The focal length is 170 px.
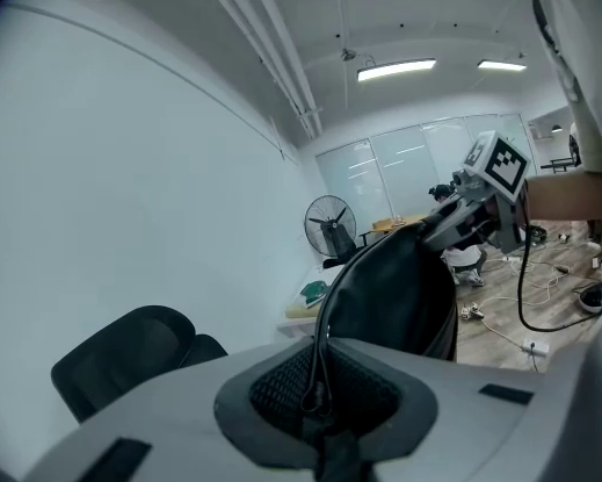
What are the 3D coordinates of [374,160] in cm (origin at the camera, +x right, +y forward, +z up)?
(139.7, 306.8, 158.3)

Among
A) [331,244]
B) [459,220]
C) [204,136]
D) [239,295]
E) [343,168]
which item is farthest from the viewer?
[343,168]

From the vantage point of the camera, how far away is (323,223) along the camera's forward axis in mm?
2222

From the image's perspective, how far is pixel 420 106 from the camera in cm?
258.9

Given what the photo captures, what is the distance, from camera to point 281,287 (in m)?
1.10

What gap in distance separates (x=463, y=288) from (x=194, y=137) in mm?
2660

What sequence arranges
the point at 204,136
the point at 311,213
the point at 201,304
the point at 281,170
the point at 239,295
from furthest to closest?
the point at 311,213 > the point at 281,170 > the point at 204,136 > the point at 239,295 > the point at 201,304

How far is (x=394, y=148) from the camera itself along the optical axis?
9.540 feet

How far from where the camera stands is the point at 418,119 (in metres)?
2.66

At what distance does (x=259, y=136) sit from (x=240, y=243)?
128.6 cm

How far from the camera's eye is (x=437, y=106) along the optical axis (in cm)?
247.2

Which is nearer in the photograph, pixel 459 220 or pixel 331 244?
pixel 459 220

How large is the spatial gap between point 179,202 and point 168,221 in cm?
9.7

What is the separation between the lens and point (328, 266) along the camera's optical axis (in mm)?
1540

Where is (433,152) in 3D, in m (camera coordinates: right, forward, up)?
(2.564, 2.690, 1.789)

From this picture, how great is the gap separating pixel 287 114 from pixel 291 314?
149.74 inches

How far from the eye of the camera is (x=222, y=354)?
18.95 inches

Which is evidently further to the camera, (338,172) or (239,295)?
(338,172)

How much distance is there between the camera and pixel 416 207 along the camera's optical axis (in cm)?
294.6

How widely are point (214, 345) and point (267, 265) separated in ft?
1.97

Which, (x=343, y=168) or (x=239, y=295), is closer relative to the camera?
(x=239, y=295)

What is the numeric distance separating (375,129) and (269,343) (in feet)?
12.59

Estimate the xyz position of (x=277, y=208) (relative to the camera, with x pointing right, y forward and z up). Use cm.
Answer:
(-20.2, 150.4, 28.1)
